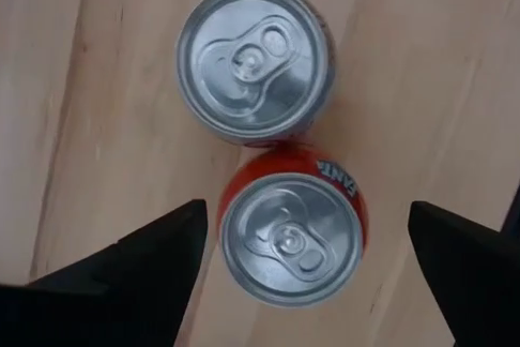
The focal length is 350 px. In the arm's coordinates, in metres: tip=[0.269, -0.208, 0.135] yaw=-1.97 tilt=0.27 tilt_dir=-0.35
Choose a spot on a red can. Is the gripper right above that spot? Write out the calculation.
Red can: pixel (293, 228)
Going straight down, the gripper lands at: (307, 204)
Error right in the picture ≈ -0.005 m
Error up in the picture ≈ -0.009 m
Picture right, in the arm's axes = (cos(yaw), sin(yaw)) = (cos(-1.97), sin(-1.97)) = (-0.389, -0.921)
Picture up, in the arm's axes = (-sin(yaw), cos(yaw)) = (0.921, -0.389)
Move = error right · picture right + error up · picture up = -0.005 · (-0.389, -0.921) + (-0.009) · (0.921, -0.389) = (-0.006, 0.008) m
Goal = tip + move = (0.269, -0.208) + (-0.006, 0.008) = (0.263, -0.200) m
Distance to move = √((-0.006)² + 0.008²) = 0.010 m
Lined up (within 0.02 m)? 0.010 < 0.02, so yes
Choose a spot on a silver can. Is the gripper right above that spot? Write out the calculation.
Silver can: pixel (255, 63)
Going straight down, the gripper lands at: (307, 204)
Error right in the picture ≈ -0.018 m
Error up in the picture ≈ 0.051 m
Picture right, in the arm's axes = (cos(yaw), sin(yaw)) = (cos(-1.97), sin(-1.97)) = (-0.389, -0.921)
Picture up, in the arm's axes = (-sin(yaw), cos(yaw)) = (0.921, -0.389)
Move = error right · picture right + error up · picture up = -0.018 · (-0.389, -0.921) + 0.051 · (0.921, -0.389) = (0.054, -0.003) m
Goal = tip + move = (0.269, -0.208) + (0.054, -0.003) = (0.323, -0.211) m
Distance to move = √(0.054² + (-0.003)²) = 0.054 m
Lined up (within 0.02 m)? 0.054 ≥ 0.02, so no
